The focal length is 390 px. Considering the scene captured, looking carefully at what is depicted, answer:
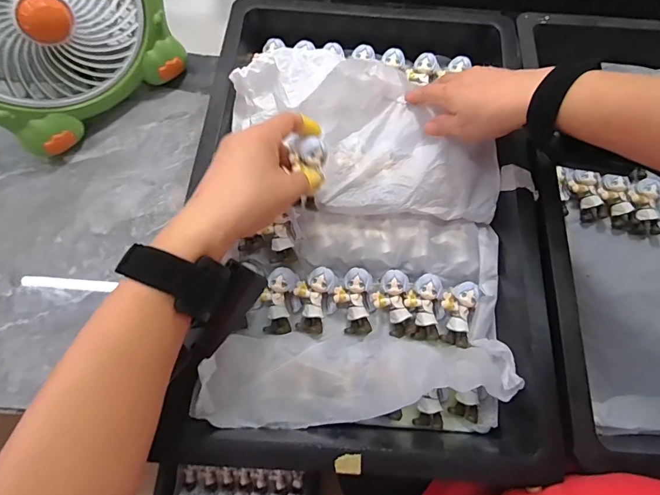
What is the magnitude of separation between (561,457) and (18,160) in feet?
2.04

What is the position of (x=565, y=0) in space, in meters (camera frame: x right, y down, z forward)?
(0.333, -0.349, 0.508)

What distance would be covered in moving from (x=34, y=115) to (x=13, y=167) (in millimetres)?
97

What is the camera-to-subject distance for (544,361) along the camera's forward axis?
12.05 inches

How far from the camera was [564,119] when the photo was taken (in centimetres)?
27.2

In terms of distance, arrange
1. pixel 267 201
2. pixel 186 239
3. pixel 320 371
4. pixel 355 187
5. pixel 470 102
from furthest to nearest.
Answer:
pixel 355 187 > pixel 320 371 > pixel 470 102 > pixel 267 201 > pixel 186 239

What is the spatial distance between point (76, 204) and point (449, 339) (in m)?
0.43

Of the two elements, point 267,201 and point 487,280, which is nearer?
point 267,201

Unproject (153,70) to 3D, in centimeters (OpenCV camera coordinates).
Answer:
(-21.1, -21.4, 47.9)

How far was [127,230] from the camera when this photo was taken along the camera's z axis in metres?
0.45

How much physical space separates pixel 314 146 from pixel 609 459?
1.062ft

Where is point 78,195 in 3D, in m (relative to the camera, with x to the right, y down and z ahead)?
(-0.284, -0.061, 0.470)

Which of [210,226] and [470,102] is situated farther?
[470,102]

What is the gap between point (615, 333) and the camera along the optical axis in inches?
14.88

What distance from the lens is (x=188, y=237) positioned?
236mm

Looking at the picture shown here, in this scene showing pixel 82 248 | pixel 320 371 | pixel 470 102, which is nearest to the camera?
pixel 470 102

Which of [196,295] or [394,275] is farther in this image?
[394,275]

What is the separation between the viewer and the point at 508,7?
1.662ft

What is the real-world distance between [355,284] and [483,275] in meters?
0.12

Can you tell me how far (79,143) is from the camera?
1.620ft

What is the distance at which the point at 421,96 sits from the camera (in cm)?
39.6

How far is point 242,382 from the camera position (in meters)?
0.36

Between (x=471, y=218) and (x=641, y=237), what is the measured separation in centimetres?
20.3
